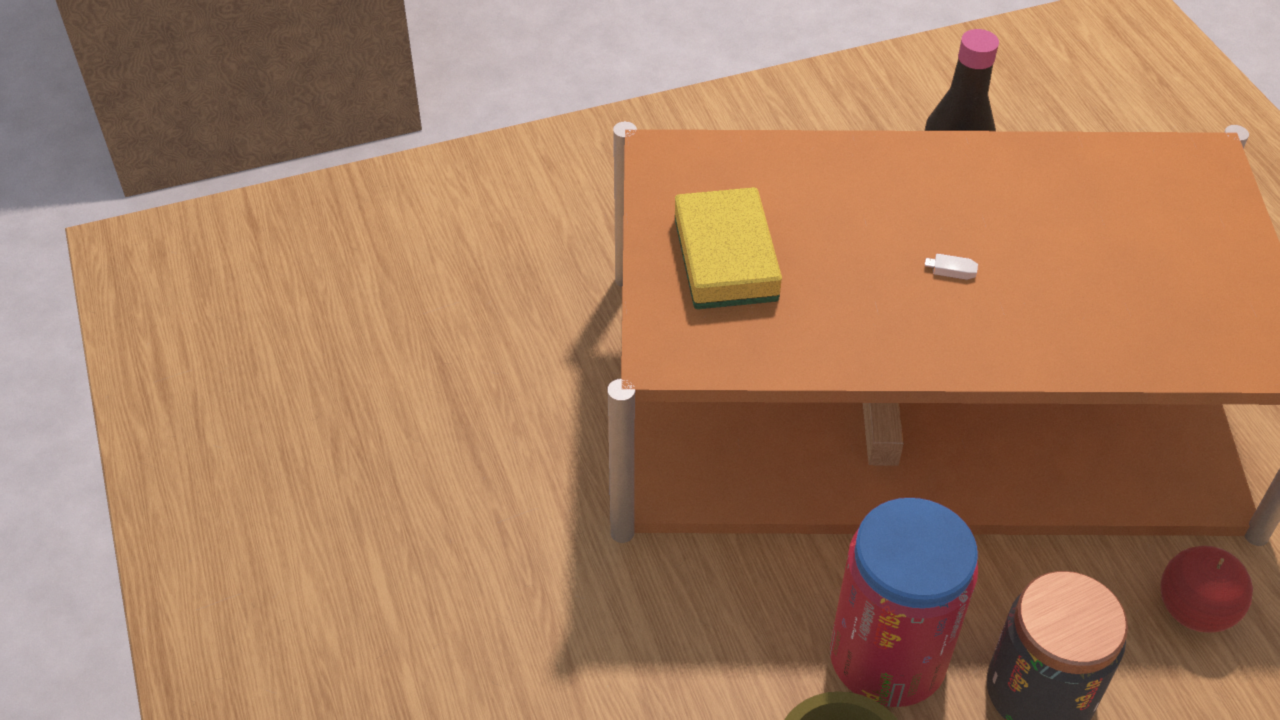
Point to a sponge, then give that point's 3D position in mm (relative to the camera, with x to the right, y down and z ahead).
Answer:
(727, 248), at (64, -81, 1088)

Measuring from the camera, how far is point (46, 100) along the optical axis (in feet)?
8.373

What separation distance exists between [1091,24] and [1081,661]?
85.1 cm

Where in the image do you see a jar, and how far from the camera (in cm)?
(1057, 649), 98.4 cm

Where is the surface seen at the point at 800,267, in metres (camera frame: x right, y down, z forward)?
(0.120, -0.069, 1.111)

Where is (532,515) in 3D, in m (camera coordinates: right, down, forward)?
(-0.085, 0.123, 1.180)

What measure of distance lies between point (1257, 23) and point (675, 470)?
1.993 meters

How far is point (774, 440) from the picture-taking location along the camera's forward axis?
121.3cm

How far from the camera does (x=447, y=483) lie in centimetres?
120.0

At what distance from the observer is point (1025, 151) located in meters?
1.196

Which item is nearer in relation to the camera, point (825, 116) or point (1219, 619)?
point (1219, 619)

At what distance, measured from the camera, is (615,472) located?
1.095 m

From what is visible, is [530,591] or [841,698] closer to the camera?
[841,698]

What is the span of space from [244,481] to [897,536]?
53.3 cm

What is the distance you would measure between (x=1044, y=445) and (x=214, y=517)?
668 millimetres

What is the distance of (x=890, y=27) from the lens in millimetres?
2694

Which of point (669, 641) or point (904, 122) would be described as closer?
point (669, 641)

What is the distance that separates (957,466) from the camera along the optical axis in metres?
1.196

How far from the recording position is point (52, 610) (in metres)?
1.904
